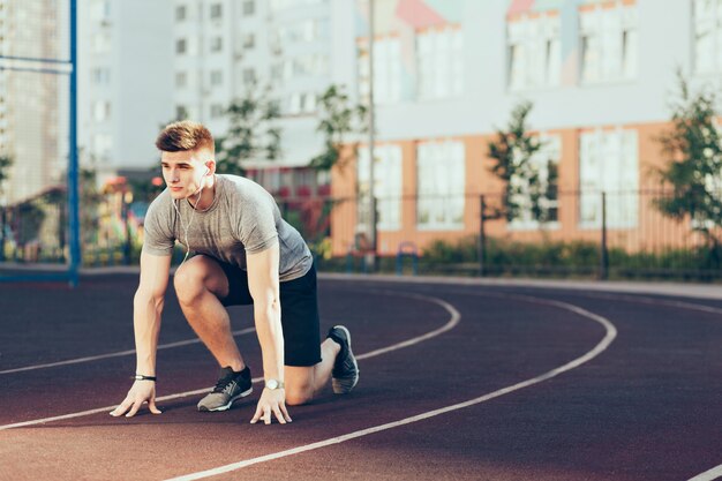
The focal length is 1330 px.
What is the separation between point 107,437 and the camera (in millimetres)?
6859

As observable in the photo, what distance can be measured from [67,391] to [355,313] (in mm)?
8366

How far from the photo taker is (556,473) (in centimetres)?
593

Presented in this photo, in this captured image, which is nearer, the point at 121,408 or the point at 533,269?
the point at 121,408

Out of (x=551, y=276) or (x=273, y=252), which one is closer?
(x=273, y=252)

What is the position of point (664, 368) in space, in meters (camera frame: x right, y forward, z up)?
(2.39, 10.47, -1.01)

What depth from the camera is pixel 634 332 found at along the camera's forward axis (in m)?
14.0

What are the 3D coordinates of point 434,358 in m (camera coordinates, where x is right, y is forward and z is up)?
(0.62, 11.30, -1.00)

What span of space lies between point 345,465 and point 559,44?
28.7 metres

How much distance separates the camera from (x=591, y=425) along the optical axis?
7398mm

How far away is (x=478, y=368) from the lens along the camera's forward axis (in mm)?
10453

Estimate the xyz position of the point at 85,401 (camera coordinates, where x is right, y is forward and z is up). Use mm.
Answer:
(-1718, 8320, -1009)

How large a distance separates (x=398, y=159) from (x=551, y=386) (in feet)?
93.5

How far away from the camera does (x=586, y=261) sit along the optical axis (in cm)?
2819

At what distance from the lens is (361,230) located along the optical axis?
35375 mm

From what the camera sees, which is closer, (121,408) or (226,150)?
(121,408)

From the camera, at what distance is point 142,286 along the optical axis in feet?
24.3

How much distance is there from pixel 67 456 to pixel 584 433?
270 cm

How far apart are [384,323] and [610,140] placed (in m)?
19.1

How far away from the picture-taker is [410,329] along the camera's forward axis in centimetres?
1443

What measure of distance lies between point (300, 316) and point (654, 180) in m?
21.0

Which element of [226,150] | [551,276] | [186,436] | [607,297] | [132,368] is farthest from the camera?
[226,150]

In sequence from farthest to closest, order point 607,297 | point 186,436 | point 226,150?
point 226,150 → point 607,297 → point 186,436
